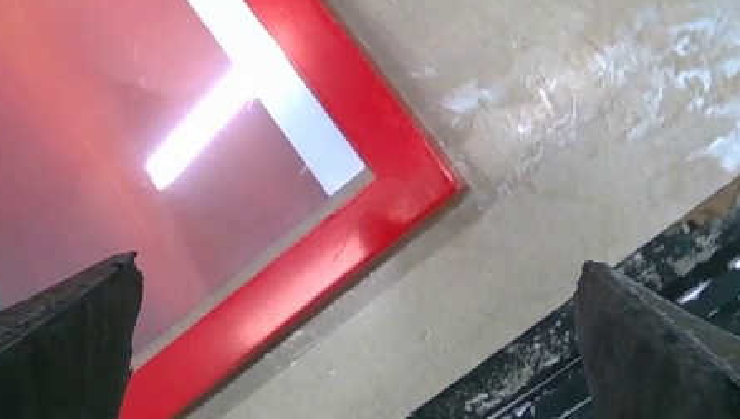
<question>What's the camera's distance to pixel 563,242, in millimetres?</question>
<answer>230</answer>
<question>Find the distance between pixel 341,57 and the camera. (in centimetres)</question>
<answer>23.8</answer>
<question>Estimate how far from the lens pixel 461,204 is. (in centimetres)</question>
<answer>23.9</answer>
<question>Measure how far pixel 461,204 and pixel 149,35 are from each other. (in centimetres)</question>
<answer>13.2</answer>
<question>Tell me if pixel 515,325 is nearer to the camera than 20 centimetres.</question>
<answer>no</answer>
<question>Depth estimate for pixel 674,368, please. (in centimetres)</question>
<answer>9.9</answer>
